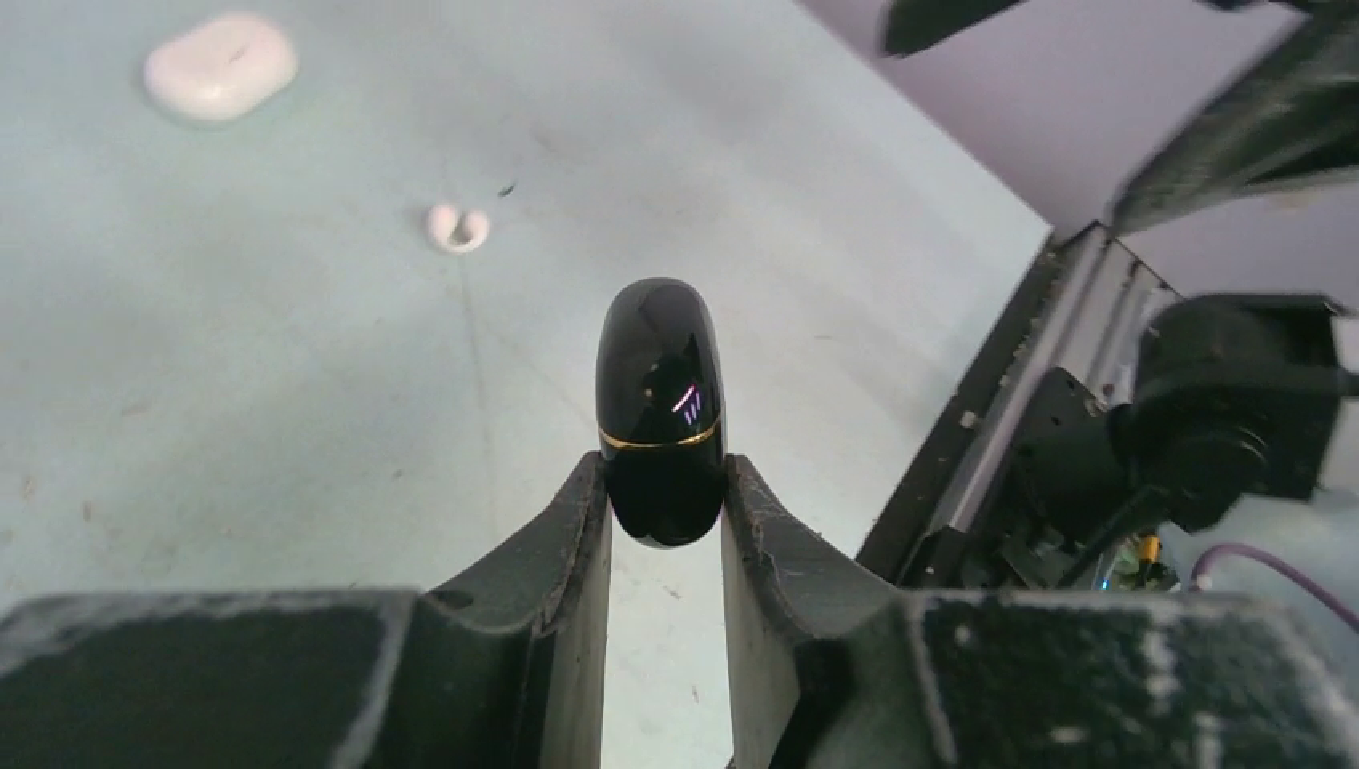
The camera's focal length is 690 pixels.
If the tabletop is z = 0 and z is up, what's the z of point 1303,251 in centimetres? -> 8.7
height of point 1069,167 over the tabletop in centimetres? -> 2.5
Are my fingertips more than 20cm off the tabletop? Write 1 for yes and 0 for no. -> 0.
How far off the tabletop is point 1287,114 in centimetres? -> 23.6
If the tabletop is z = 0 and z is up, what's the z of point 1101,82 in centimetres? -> 8.5
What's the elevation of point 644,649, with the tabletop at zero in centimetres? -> 0.0
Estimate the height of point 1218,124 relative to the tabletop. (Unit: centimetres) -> 23.0
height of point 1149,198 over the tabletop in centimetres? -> 21.7
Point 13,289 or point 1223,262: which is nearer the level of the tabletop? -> point 13,289
